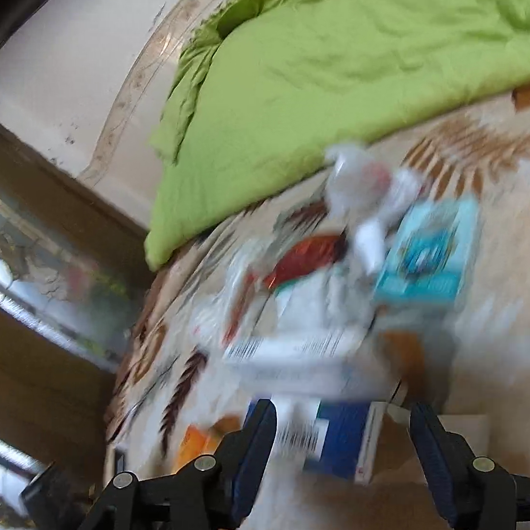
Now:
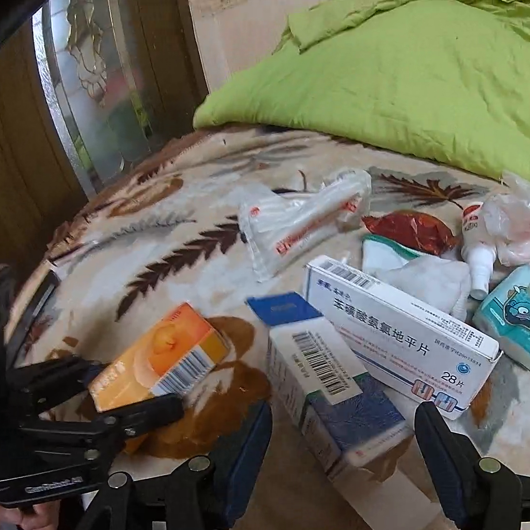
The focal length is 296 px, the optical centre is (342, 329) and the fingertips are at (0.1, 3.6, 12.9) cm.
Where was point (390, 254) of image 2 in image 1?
[292, 294]
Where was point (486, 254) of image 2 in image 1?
[366, 230]
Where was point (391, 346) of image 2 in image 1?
[296, 387]
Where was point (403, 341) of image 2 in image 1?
[297, 379]
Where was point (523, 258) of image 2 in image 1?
[401, 206]
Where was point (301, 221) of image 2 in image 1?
[226, 314]
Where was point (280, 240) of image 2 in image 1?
[221, 339]
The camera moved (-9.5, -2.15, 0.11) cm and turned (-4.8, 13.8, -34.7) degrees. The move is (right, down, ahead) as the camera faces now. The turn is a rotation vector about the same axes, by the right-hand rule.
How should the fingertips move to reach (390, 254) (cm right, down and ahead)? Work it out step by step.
In image 1: (292, 294)
Lens distortion: small
Without the rotation = (292, 294) rotated by (4.8, -13.8, 34.7) degrees = (257, 221)
Parallax in x = 257 - 390 = -133 px
Pixels from centre = 257 - 342 = -85 px
Depth = (focal length * move right - pixels from centre * move ahead) / parallax = (296 * (-9.5) - (-85) * 0.11) / (-133) = (-2812 - (-9.35)) / (-133) = -2802.65 / (-133) = 21.1 cm
Right of the camera: about 3.5 cm
Down from the camera: about -5.5 cm
Offset = (right, down, depth) - fingertips = (3.5, -5.5, 21.1) - (0.1, 3.6, 12.9) = (3.4, -9.1, 8.2) cm
Between the fingers? no
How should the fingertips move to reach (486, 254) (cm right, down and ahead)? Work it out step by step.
In image 1: (366, 230)
Lens distortion: too large to triangulate
Depth: about 19.9 cm
Right of the camera: about 10.8 cm
Down from the camera: about -5.6 cm
Offset = (right, down, depth) - fingertips = (10.8, -5.6, 19.9) - (0.1, 3.6, 12.9) = (10.7, -9.2, 7.0) cm
Between the fingers? no
